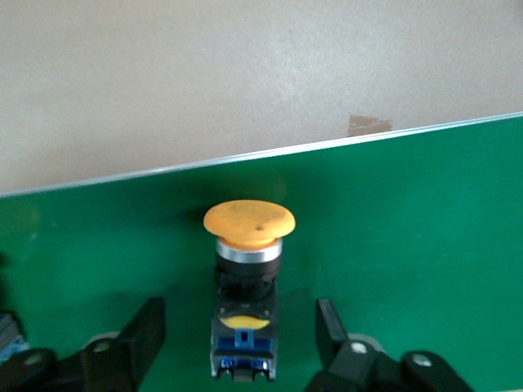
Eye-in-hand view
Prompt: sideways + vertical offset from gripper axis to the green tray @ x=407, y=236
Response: 8.2 cm to the right, 4.1 cm up

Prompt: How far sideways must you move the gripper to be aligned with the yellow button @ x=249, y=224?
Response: 0.5 cm to the right

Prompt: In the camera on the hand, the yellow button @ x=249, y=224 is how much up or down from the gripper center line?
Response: 5.1 cm up

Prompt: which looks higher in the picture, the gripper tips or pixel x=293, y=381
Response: the gripper tips

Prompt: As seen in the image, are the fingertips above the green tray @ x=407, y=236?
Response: no

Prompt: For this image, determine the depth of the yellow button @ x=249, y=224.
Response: 13.7 cm

